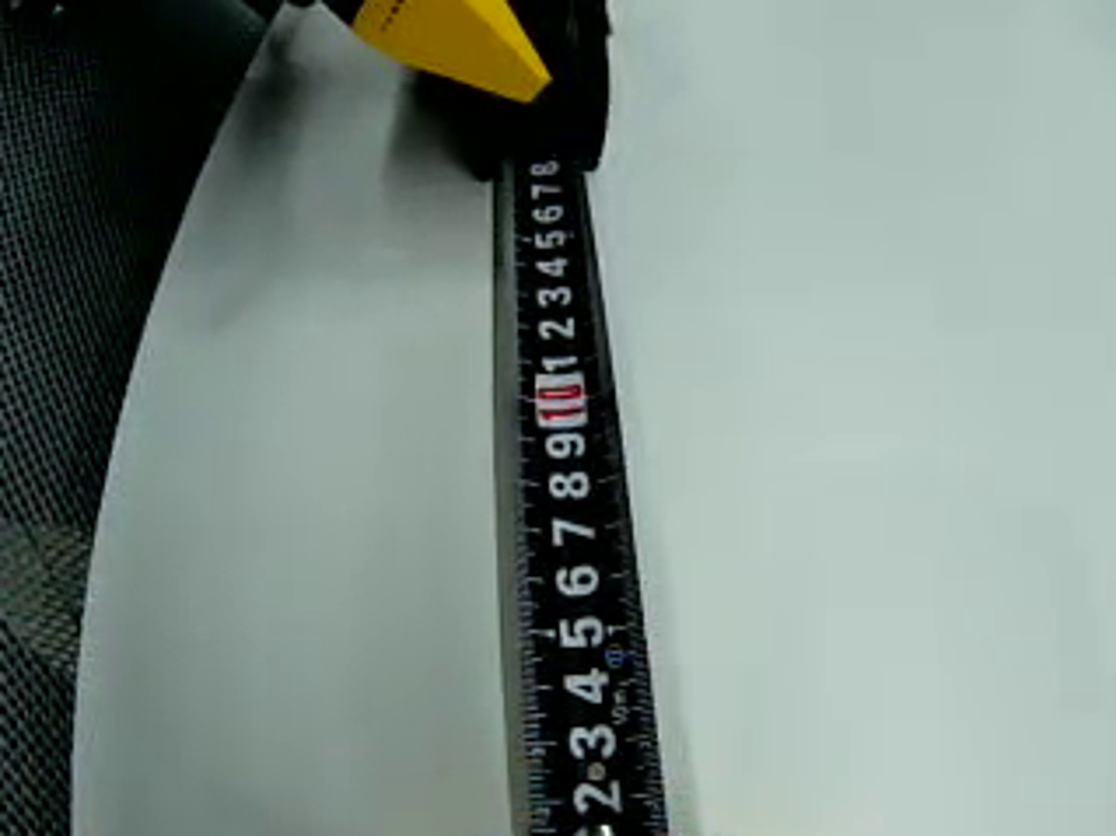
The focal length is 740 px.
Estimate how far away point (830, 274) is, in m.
0.18
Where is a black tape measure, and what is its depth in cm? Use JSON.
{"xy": [596, 834], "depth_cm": 10.8}
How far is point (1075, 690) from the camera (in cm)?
13.6
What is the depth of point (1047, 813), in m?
0.12
